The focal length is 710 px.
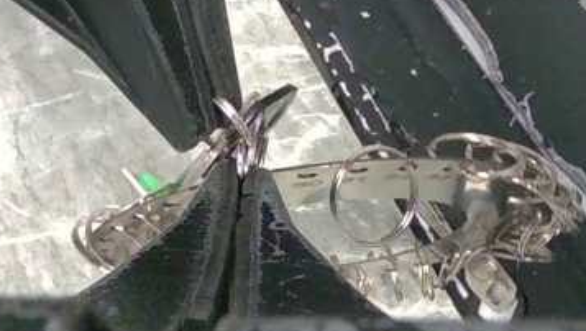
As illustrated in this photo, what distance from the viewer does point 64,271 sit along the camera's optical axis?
0.354 m

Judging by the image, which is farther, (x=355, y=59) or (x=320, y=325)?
(x=355, y=59)

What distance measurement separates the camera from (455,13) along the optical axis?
0.337 meters

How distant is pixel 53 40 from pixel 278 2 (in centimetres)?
13.6

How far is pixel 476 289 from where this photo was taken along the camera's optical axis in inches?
11.84

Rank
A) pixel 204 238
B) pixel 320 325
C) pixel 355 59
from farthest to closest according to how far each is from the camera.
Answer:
pixel 355 59 → pixel 204 238 → pixel 320 325

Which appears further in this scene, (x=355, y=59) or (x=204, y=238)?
(x=355, y=59)

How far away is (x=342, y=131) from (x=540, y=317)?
11.8 centimetres

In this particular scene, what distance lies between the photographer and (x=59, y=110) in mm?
386

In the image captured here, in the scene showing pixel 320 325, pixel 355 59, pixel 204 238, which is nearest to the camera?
pixel 320 325

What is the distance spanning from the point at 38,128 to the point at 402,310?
21.7cm

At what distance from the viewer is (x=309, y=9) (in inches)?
14.29

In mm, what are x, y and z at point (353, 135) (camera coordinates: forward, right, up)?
(337, 29, 15)

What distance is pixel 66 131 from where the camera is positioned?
38.0cm

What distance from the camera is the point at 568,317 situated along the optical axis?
0.289m

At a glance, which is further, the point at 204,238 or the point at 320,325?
the point at 204,238

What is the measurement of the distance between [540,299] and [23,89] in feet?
0.950

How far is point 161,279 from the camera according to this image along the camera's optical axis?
8.8cm

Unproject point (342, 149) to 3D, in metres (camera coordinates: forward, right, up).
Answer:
(0.336, 0.023, 0.008)

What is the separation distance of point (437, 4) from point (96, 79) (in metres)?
0.187

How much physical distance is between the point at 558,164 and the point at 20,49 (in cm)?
29.8

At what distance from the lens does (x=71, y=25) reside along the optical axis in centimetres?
14.2

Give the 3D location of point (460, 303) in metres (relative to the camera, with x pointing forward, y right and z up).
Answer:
(0.302, 0.069, -0.057)
